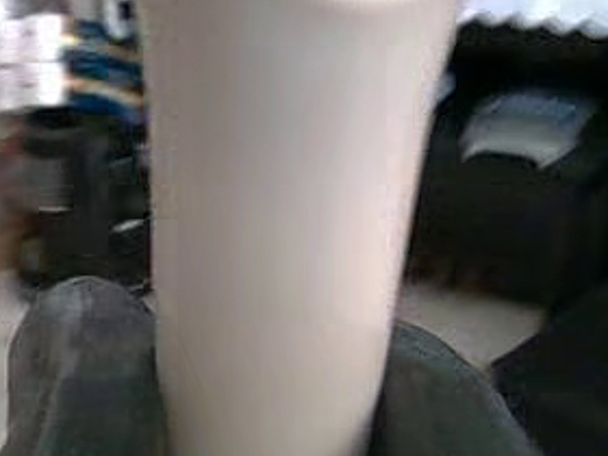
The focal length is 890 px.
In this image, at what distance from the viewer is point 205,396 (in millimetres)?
72

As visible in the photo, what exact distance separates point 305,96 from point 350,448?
1.30 inches

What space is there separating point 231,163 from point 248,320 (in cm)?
1.3

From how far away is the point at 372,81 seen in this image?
0.062 m

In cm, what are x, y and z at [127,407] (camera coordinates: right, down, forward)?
(-1.5, 1.5, 7.1)

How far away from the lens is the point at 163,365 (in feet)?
0.246

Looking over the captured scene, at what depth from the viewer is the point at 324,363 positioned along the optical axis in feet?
0.233

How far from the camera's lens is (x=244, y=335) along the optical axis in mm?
69

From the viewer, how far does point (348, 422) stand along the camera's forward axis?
76 millimetres

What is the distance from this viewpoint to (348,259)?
6.8 centimetres

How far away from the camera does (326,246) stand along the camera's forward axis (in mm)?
66

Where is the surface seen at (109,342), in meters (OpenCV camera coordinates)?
(-0.018, 0.010, 0.078)

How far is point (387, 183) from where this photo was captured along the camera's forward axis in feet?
0.221

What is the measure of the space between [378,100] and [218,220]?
0.047ft

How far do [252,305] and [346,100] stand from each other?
0.017m

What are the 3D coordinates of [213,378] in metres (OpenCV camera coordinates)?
(-0.007, 0.012, 0.071)

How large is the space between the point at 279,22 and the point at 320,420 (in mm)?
33
